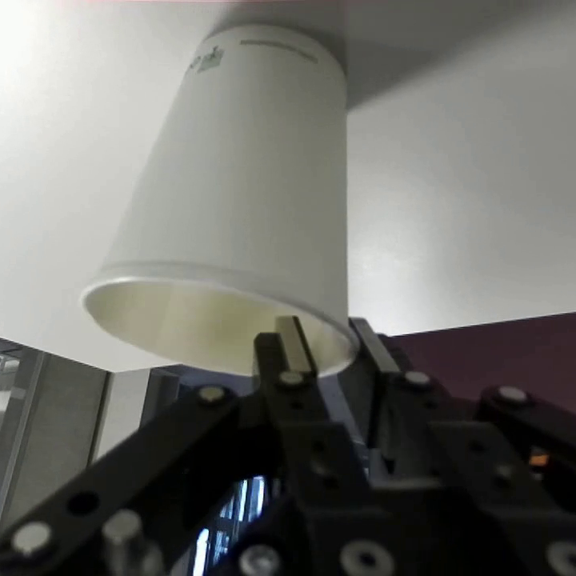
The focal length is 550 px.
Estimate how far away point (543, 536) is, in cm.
7.3
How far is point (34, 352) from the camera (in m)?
3.679
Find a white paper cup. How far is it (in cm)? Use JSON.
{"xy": [246, 175], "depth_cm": 14.0}
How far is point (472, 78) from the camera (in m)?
0.172
